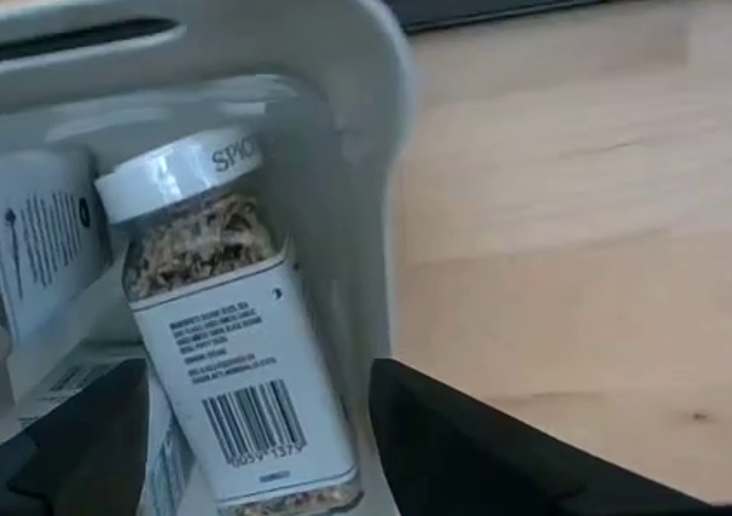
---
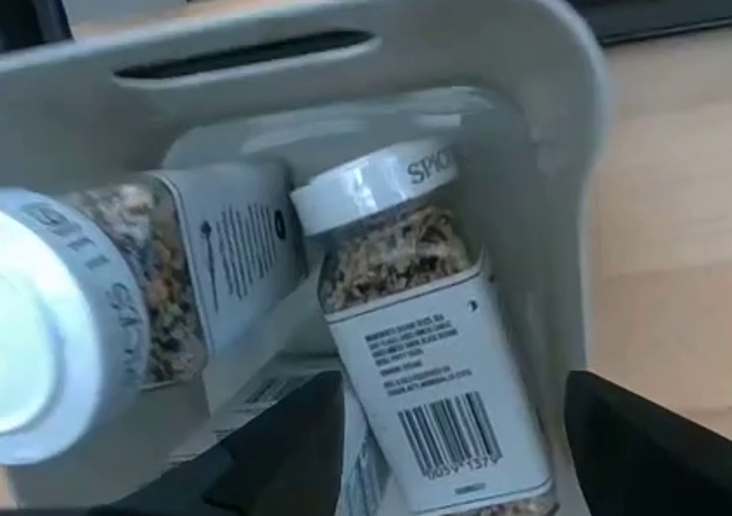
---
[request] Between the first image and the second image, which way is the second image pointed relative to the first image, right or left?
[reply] left
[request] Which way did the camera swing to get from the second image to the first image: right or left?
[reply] right
